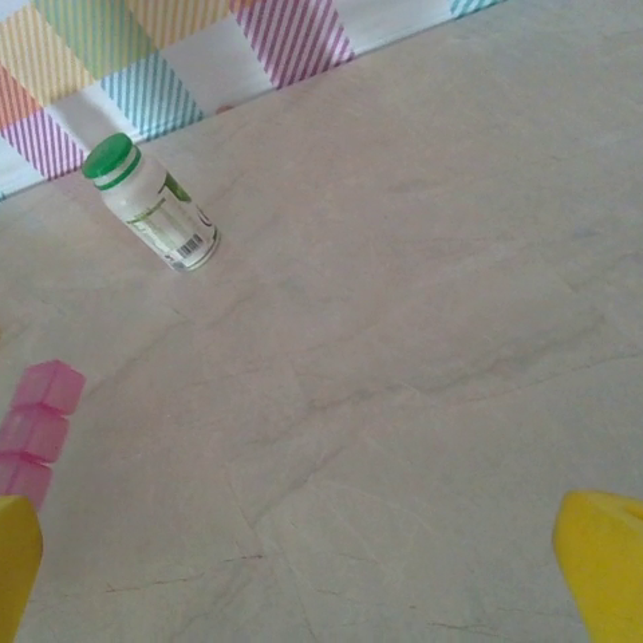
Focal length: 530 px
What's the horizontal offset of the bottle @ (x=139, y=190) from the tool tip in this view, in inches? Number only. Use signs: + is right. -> -4.2
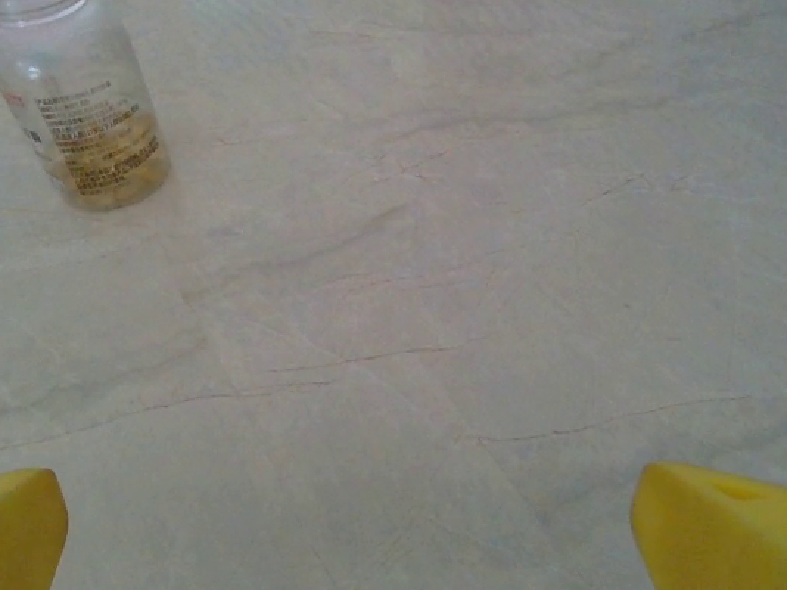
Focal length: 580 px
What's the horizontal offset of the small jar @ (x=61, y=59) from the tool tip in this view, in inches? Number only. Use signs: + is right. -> -3.9
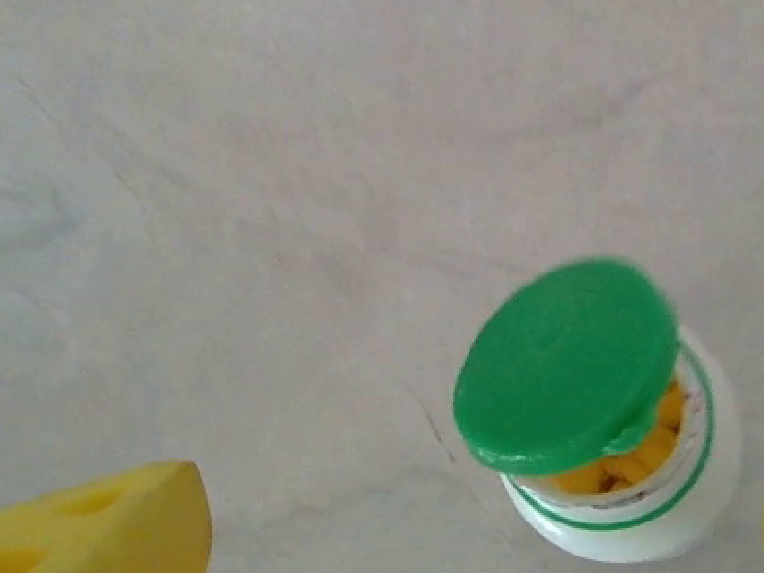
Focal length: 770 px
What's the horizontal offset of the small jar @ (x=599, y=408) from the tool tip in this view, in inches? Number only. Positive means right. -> 0.6
